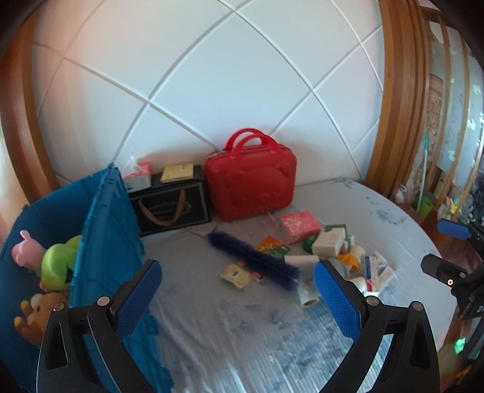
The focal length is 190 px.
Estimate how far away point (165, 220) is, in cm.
60.4
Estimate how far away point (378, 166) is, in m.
0.799
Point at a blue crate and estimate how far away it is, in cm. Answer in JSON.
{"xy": [93, 206], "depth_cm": 26.5}
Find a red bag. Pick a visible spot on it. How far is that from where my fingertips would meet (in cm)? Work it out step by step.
Where the fingertips would meet: pixel (238, 254), depth ≈ 13.1 cm
Red bag: pixel (251, 180), depth ≈ 56.1 cm
Forward = object depth − fingertip depth = 56.1 − 13.1 = 43.0 cm
Right of the fingertips ≈ 3.8 cm
Down from the fingertips ≈ -11.1 cm
Distance = √(forward² + right² + down²) = √(43.0² + 3.8² + (-11.1)²) = 44.6 cm
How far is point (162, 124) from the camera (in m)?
0.536
